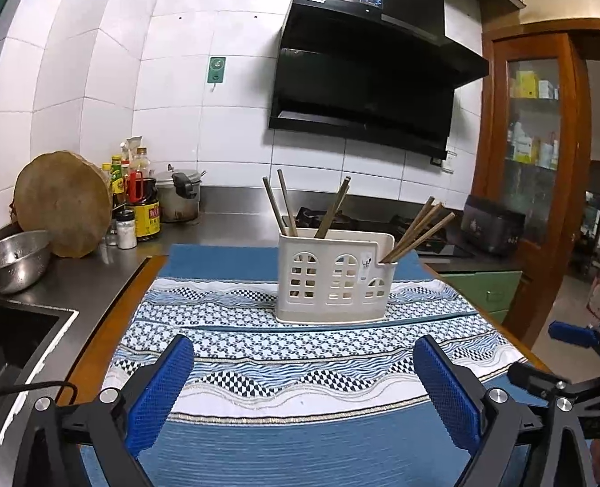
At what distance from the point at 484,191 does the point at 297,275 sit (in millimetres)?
1480

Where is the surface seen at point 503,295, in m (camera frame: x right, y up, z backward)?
(0.961, -0.230, -1.015)

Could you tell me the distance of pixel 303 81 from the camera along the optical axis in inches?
39.25

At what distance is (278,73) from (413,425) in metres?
1.181

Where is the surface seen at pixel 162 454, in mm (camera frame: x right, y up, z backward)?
(-139, -207, -186)

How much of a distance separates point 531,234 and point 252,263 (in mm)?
1362

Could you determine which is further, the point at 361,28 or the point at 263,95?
the point at 263,95

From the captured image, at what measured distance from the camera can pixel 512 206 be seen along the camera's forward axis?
1169 mm

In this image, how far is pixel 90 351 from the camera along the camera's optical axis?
300 mm

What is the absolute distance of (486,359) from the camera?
358 millimetres

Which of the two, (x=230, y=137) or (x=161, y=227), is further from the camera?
(x=230, y=137)

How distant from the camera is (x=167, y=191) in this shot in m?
0.893

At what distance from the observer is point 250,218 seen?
3.731ft

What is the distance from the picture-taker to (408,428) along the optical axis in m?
0.247

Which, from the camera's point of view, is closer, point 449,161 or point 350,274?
point 350,274

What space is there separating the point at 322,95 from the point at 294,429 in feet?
3.756

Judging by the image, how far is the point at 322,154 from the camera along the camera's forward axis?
3.941 ft

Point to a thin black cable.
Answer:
[11,392]
